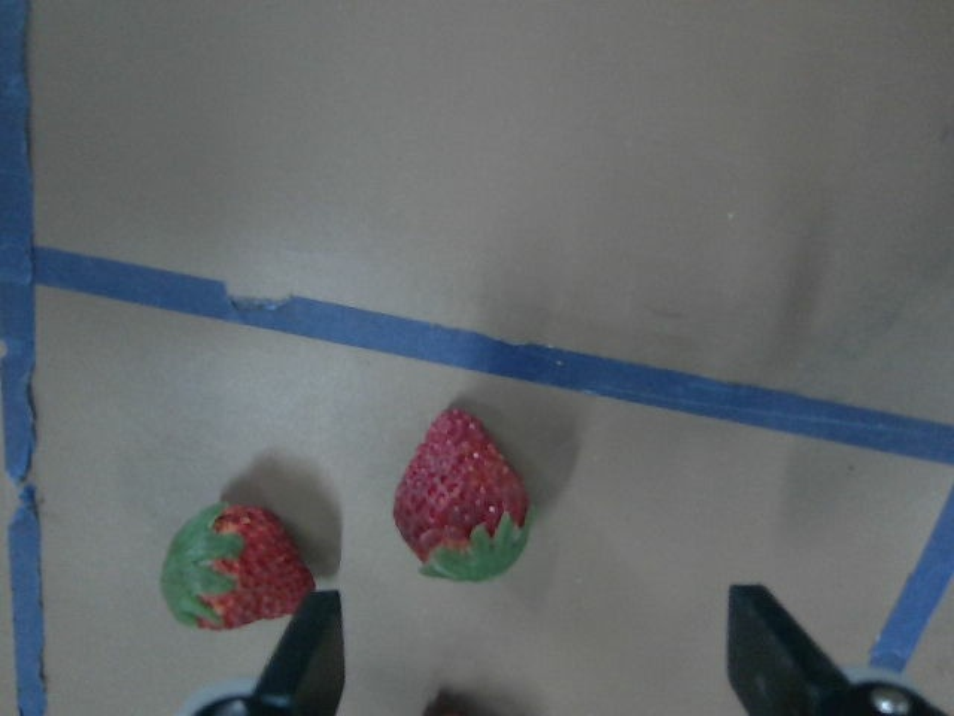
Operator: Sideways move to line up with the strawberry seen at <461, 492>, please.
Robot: Left: 1.6 centimetres.
